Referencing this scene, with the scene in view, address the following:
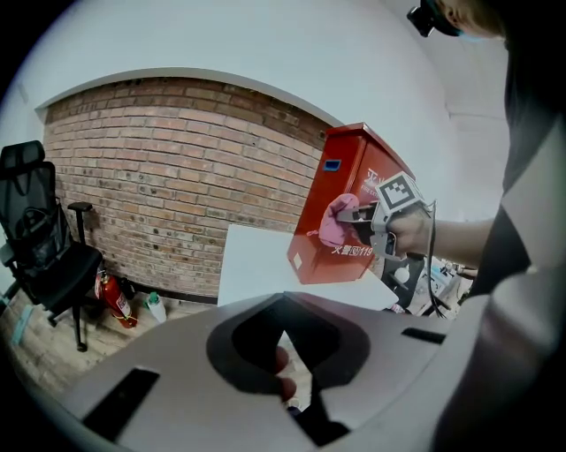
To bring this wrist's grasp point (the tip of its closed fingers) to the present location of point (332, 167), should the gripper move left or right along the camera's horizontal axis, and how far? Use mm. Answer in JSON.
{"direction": "right", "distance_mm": 149}

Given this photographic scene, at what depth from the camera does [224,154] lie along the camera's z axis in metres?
0.576

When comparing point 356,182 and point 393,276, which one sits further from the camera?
point 393,276

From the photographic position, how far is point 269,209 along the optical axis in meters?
0.764

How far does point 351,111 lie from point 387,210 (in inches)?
25.93

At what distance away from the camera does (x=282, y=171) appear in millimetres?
694

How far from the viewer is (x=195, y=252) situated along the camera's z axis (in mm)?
741

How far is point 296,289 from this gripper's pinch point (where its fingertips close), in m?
0.362

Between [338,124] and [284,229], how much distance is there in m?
0.676

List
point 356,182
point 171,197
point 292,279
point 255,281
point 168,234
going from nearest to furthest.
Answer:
point 356,182
point 255,281
point 292,279
point 171,197
point 168,234

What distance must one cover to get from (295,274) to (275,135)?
2.172 ft

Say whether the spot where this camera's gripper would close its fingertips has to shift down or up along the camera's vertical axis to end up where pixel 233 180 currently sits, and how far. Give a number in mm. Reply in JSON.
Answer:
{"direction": "up", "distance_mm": 295}

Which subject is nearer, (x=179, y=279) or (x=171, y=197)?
(x=171, y=197)

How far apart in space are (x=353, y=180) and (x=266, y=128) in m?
0.518

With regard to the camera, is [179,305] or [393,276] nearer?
[179,305]

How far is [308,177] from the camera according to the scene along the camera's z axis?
747 millimetres

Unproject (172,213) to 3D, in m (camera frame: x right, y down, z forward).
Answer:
(-0.601, -0.078, 0.608)

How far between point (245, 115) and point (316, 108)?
1.095 ft

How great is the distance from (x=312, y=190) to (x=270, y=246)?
0.329m

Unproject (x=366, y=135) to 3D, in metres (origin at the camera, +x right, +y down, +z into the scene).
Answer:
(0.225, -0.248, 0.283)

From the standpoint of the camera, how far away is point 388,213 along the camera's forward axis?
0.671 ft

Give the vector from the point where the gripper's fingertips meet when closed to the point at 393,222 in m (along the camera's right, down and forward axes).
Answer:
(0.201, -0.064, 0.099)

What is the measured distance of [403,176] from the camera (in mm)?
187

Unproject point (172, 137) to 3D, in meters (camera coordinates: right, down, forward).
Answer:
(-0.529, -0.435, 0.460)

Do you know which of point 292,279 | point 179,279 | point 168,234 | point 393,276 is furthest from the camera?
point 393,276

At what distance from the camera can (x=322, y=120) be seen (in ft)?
2.027

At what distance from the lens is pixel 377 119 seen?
0.558 m
